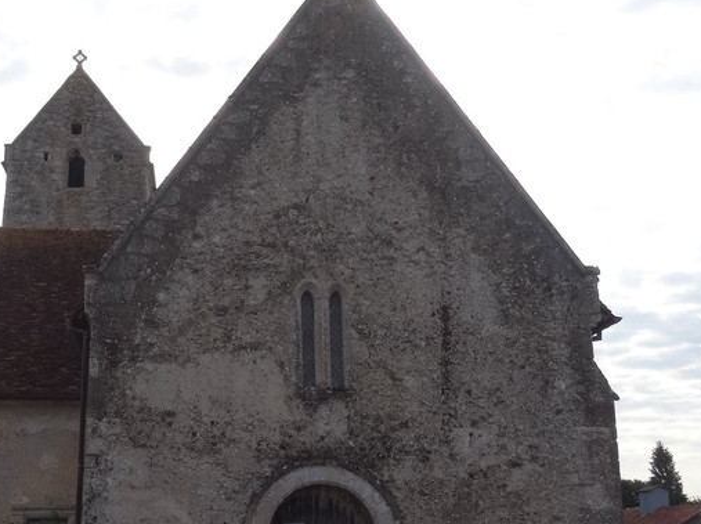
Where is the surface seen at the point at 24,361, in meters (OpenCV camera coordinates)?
(-6.11, 1.85, 19.17)

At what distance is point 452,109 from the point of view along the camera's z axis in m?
16.6

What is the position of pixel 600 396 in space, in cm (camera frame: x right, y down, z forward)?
(353, 192, 1547)

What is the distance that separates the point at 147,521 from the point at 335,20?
825 centimetres

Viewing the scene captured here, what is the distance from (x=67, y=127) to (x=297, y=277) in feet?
58.9

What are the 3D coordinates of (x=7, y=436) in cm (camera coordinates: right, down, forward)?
(-621, 315, 1841)

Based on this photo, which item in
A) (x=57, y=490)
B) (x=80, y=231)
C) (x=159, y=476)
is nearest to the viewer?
(x=159, y=476)

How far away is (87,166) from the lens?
101 ft

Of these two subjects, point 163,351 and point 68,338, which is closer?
point 163,351

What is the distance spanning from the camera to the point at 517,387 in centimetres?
1544

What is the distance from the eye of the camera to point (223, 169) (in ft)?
51.8

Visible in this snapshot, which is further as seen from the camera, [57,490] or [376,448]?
[57,490]

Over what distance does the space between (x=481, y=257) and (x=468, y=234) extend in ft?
1.34

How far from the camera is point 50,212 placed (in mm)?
30298

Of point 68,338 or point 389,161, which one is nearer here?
point 389,161

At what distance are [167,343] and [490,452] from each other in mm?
4834

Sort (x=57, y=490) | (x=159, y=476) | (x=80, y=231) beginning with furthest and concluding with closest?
(x=80, y=231), (x=57, y=490), (x=159, y=476)

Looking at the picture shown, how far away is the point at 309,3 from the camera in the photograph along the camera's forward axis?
1696 centimetres

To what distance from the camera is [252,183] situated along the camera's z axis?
51.8ft

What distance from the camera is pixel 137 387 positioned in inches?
577

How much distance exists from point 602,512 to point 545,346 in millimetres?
2447

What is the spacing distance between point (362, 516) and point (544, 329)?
148 inches

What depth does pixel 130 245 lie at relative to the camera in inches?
599
